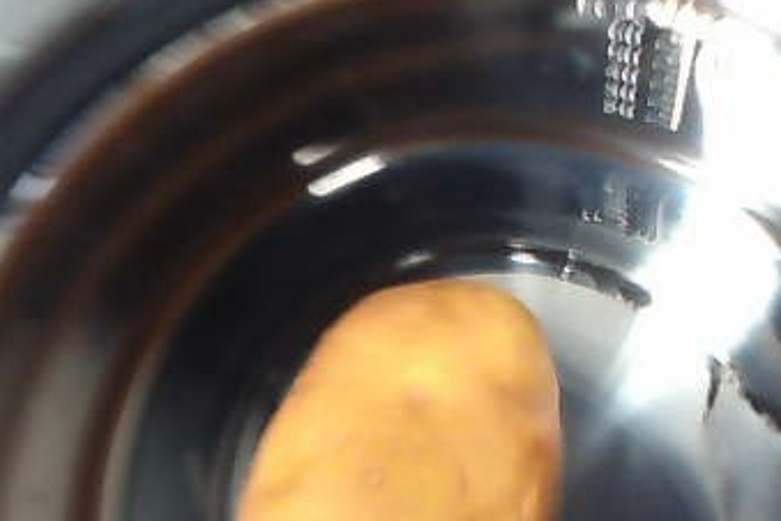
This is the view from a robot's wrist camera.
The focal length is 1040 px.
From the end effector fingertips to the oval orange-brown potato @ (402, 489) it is 67 millimeters.
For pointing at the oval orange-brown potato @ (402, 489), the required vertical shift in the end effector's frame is down.
